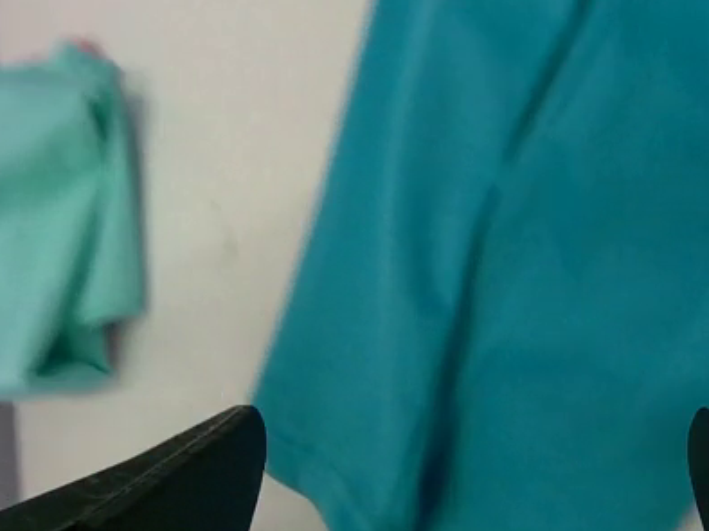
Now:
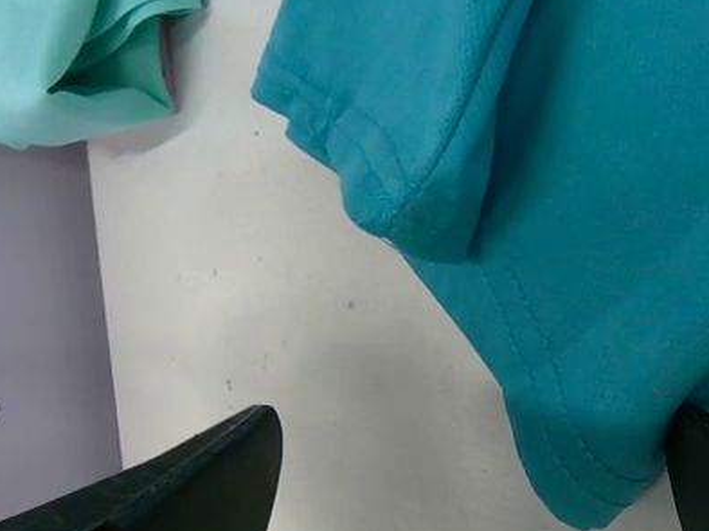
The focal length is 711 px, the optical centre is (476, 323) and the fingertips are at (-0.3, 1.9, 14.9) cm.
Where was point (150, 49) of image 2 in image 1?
[97, 336]
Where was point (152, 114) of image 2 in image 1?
[95, 380]
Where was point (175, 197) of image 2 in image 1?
[110, 438]
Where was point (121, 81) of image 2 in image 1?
[70, 356]
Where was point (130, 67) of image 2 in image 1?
[78, 347]
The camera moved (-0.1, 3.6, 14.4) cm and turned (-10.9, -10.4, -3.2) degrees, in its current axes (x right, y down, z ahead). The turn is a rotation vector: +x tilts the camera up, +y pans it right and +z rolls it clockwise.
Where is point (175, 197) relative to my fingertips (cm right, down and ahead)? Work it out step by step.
Same point in image 1: (110, 438)
Lens distortion: small
With the camera's turn undone = (110, 438) rotated by (10.9, 10.4, 3.2) degrees = (262, 283)
Shift in x = 262 - 175 = 87 px
Pixels from centre = 262 - 476 = -214 px
Depth = (focal length * move right - pixels from centre * move ahead) / shift = (711 * (-0.1) - (-214) * 14.4) / 87 = (-71.1 - (-3081.6)) / 87 = 3010.5 / 87 = 34.6 cm
Right of the camera ~ -14.8 cm
Down from the camera ~ -6.2 cm
Offset = (right, down, depth) - fingertips = (-14.8, -6.2, 34.6) - (-0.3, 1.9, 14.9) = (-14.5, -8.1, 19.7) cm
If I closed now, would that point be between the fingertips? no
